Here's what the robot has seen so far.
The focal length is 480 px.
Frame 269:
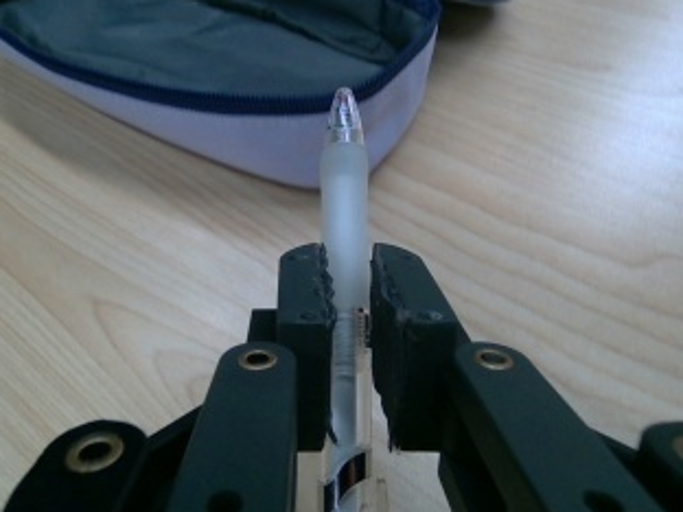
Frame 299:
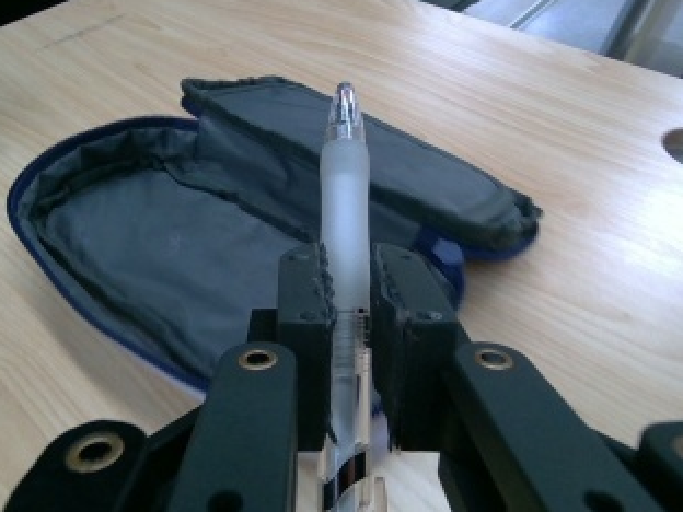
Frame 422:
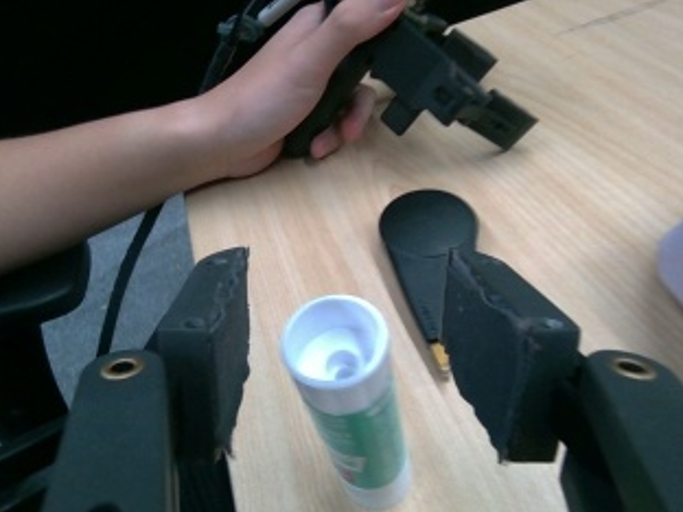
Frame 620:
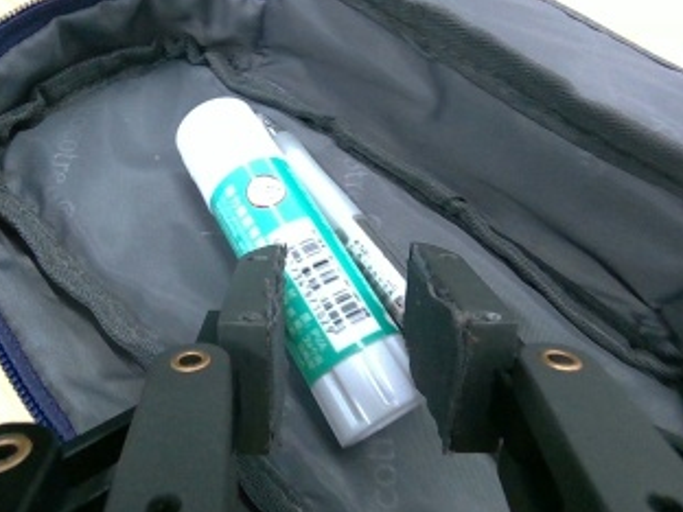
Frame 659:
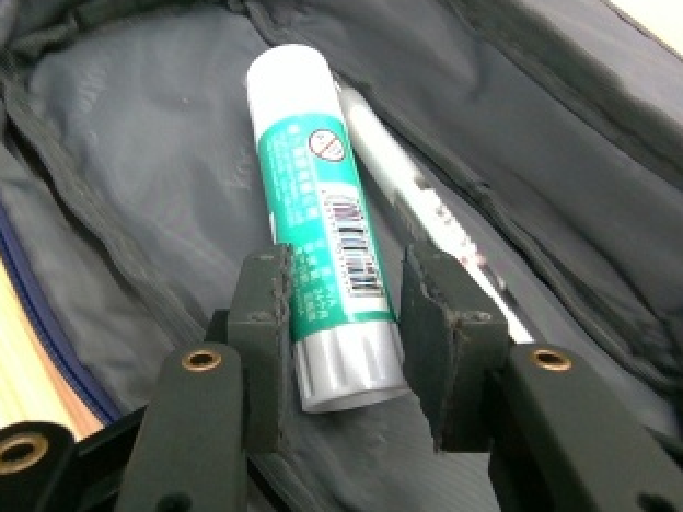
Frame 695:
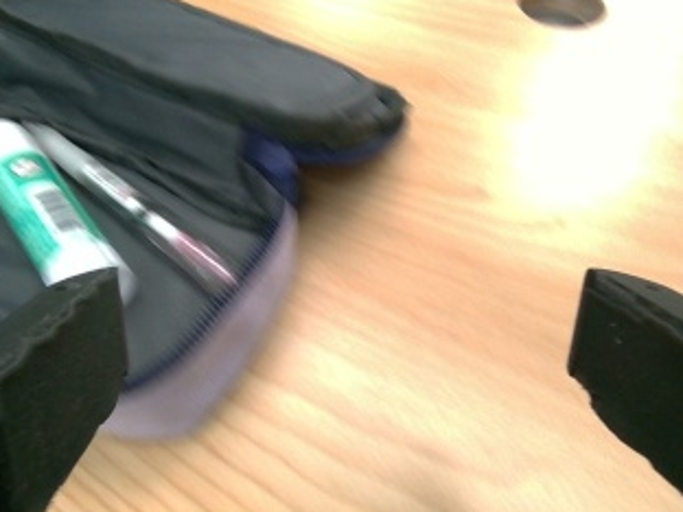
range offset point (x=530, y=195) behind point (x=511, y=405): 0.05 m
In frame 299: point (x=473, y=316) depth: 0.23 m
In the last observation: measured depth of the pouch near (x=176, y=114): 0.18 m
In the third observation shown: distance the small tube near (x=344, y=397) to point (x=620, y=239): 0.18 m
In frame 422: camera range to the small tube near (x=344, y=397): 0.12 m
